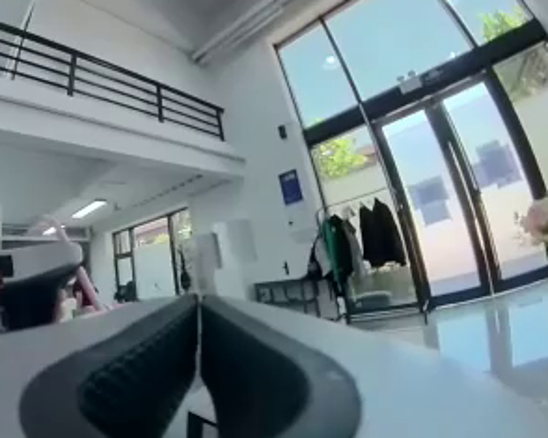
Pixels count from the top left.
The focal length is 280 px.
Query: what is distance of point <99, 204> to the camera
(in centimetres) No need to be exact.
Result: 413 centimetres
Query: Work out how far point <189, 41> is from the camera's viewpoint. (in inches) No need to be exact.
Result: 169 inches
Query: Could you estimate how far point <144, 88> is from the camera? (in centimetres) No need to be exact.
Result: 333 centimetres
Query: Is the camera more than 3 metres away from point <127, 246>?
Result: yes
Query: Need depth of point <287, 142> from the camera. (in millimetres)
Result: 4042 millimetres
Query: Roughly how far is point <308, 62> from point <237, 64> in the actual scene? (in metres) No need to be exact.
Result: 1.27 metres
